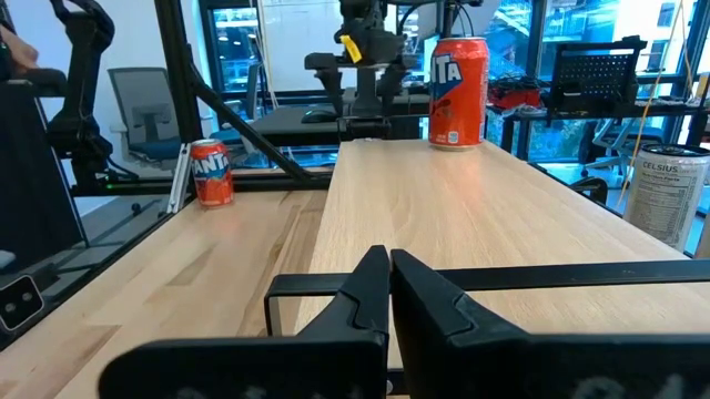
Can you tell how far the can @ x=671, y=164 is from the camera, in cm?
Roughly 34.2 cm

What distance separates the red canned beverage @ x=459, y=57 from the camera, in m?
Roughly 0.383 m

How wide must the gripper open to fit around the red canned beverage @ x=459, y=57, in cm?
Roughly 6.1 cm

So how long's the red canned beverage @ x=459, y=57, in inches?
Roughly 4.7 in

